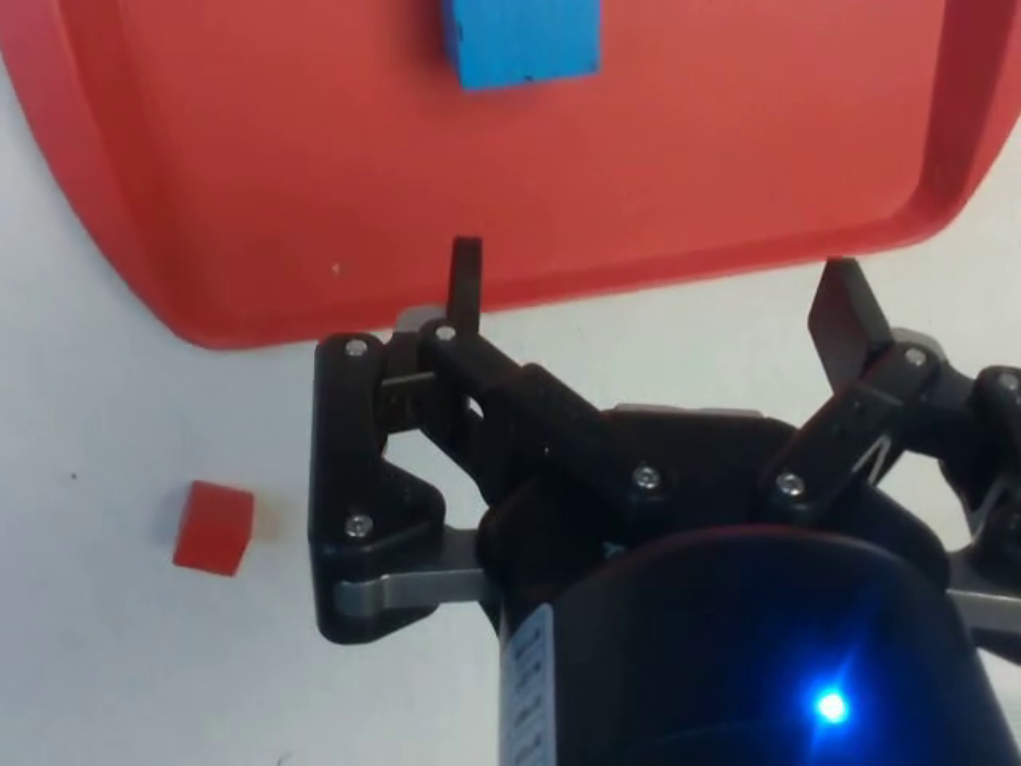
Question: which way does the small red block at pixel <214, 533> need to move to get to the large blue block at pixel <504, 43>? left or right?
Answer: Right

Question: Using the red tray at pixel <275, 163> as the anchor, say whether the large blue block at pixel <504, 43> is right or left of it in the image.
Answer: Right

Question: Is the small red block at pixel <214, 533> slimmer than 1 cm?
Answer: Nope

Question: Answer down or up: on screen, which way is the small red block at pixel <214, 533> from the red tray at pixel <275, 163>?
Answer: Down

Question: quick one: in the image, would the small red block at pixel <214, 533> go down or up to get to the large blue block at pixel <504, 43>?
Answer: Up

